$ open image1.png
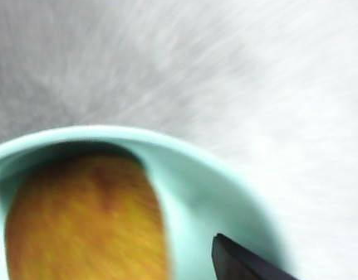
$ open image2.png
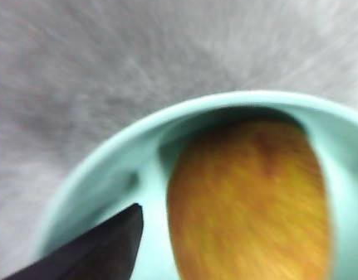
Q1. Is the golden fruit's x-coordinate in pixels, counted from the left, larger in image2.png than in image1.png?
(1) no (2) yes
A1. 2

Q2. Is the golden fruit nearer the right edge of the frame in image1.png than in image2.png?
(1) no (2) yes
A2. 1

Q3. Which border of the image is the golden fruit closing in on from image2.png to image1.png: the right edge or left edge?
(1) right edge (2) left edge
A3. 2

